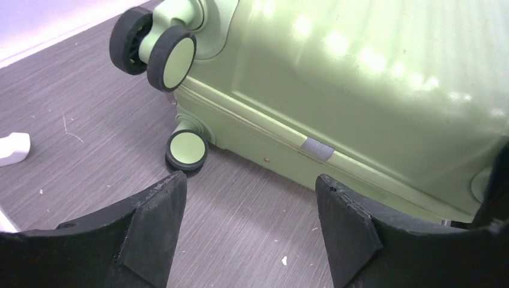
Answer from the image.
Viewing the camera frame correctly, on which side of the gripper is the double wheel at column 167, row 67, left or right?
left
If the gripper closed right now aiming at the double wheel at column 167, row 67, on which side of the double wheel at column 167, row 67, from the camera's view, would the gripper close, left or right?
right
